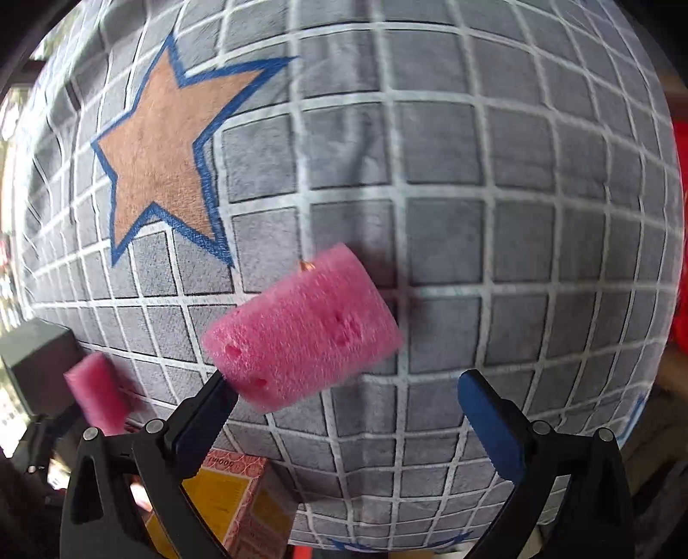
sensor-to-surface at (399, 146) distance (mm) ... 88
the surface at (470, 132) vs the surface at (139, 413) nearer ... surface at (470, 132)
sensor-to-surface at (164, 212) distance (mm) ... 107
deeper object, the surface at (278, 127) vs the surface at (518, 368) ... surface at (518, 368)
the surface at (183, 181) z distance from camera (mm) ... 100
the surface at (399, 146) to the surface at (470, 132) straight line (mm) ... 30
